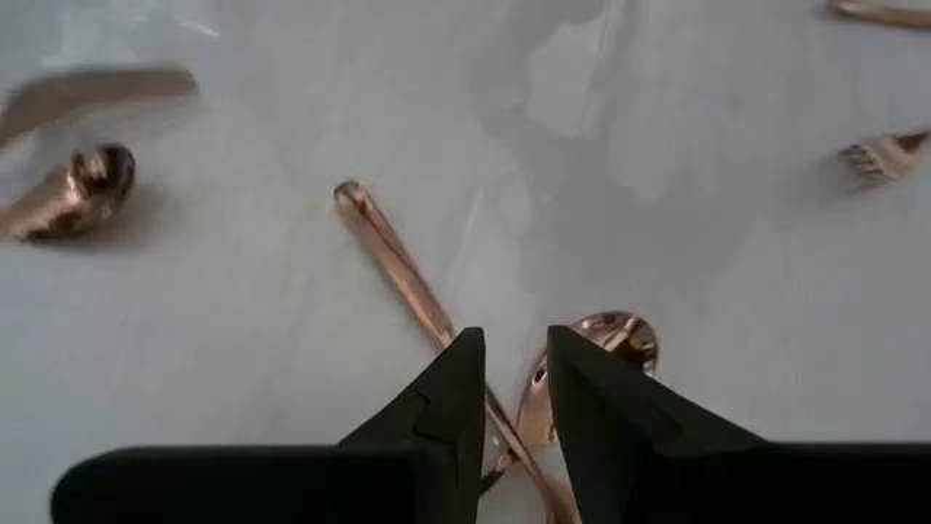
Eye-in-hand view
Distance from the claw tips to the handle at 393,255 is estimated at 3 inches.
